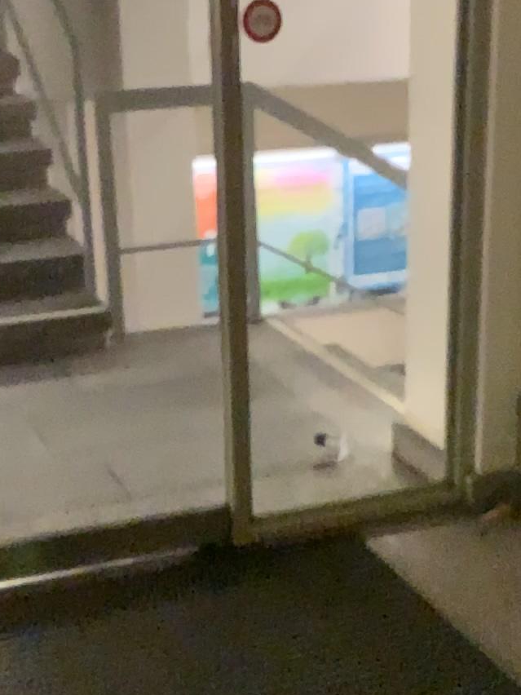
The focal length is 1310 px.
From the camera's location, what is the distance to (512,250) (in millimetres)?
3323

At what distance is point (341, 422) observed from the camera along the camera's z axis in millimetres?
4167

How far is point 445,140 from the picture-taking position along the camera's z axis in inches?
131

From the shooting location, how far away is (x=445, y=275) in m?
3.41

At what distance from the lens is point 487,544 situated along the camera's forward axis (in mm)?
3314

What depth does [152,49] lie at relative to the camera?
4.99 m

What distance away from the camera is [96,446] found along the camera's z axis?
13.3 feet

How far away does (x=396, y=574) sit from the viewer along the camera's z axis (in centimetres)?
315

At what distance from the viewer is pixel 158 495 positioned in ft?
12.2
